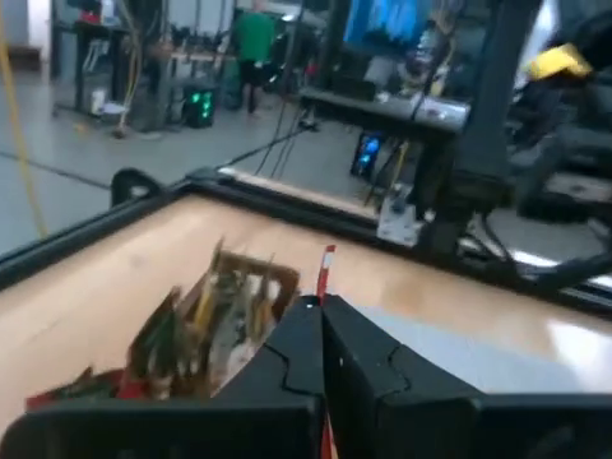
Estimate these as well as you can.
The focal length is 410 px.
Q1. How far into the scene is the spot at [139, 133], counting from the camera? [cm]
A1. 397.7 centimetres.

Q2. What depth would a depth sensor at the camera report for the spot at [437, 259]? [cm]
A2. 55.5 centimetres.

Q3. Estimate, in the real 3D scene, the distance from the spot at [9, 135] to the spot at [139, 133]. [cm]
A3. 115.2 centimetres.

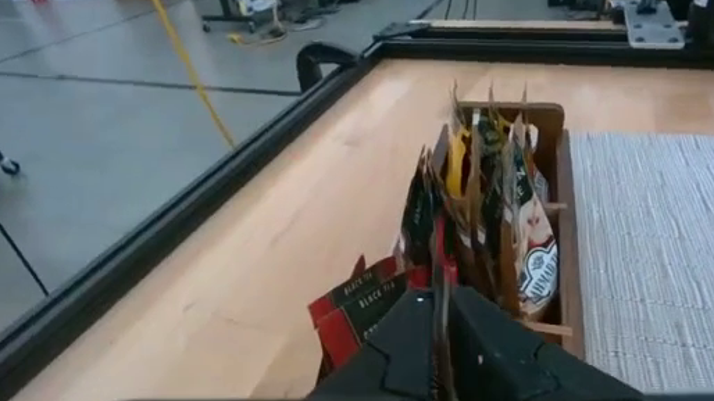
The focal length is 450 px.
Q4. How far into the scene is the spot at [332, 21], counting from the camera? [cm]
A4. 400.2 centimetres.

Q5. What depth would a depth sensor at the camera report for the spot at [82, 253]? [cm]
A5. 174.0 centimetres.

Q6. Estimate, in the real 3D scene, the distance from the spot at [124, 107] to the spot at [324, 192]. [cm]
A6. 304.1 centimetres.

